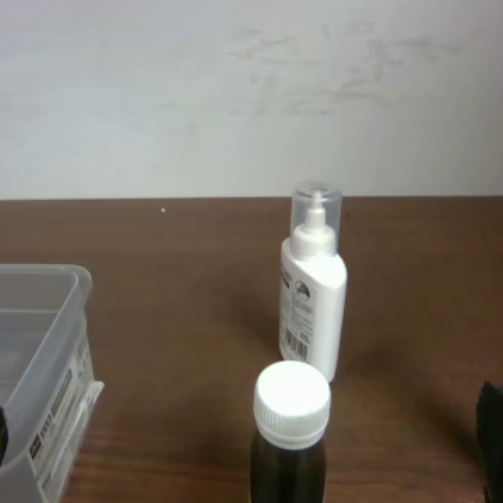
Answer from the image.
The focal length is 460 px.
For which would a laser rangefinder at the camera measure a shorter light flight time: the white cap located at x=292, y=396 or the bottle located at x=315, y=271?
The white cap
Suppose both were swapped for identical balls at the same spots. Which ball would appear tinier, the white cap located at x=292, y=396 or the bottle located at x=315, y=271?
The bottle
